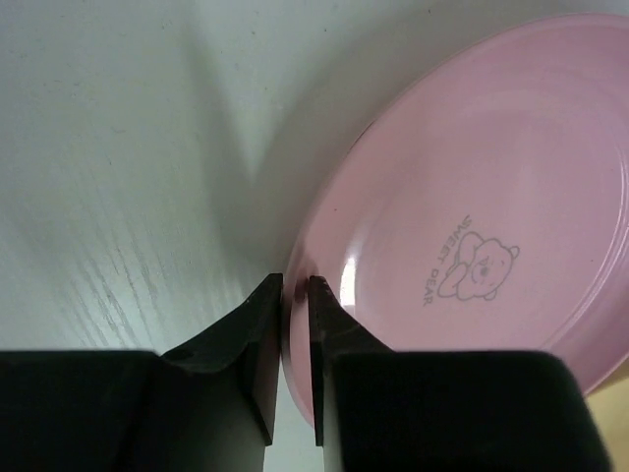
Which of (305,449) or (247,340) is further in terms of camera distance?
(305,449)

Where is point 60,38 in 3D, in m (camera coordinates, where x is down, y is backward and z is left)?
(-0.056, -0.105, 0.071)

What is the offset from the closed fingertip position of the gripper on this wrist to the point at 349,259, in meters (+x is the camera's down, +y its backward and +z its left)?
(-0.009, -0.008, -0.019)

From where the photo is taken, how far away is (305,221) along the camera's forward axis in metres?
0.147

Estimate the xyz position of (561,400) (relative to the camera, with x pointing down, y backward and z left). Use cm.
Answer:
(1.3, -3.2, -2.0)

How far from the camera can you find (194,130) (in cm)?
12.4

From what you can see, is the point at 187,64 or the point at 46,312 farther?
the point at 46,312

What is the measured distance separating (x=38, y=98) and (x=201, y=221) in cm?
5.9

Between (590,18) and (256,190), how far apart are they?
0.434 ft

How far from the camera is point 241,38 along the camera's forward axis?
116 mm

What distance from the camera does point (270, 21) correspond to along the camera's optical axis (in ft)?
0.381

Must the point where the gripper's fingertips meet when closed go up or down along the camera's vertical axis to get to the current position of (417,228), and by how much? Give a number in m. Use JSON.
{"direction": "up", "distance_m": 0.022}

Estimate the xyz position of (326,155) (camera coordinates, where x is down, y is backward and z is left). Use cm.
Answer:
(-3.1, -13.8, -0.3)

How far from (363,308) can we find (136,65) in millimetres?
124

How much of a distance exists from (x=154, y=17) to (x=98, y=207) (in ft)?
0.203

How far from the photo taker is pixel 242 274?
0.495ft

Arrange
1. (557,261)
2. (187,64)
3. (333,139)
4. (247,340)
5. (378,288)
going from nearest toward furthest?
(247,340) → (187,64) → (333,139) → (378,288) → (557,261)

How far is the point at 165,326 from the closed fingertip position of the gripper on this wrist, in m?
0.058

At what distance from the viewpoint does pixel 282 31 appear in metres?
0.118

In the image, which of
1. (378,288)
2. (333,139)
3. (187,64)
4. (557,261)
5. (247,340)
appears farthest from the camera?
(557,261)

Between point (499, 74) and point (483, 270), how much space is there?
3.40 inches

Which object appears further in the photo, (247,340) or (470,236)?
(470,236)

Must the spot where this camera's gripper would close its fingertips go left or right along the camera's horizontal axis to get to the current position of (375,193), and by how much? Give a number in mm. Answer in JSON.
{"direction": "right", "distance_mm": 28}

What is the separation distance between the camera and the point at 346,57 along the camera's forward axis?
12.6cm

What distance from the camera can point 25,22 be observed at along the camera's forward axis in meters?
0.102

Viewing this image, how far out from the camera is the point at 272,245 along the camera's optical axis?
149mm

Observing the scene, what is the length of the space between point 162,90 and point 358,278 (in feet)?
0.329
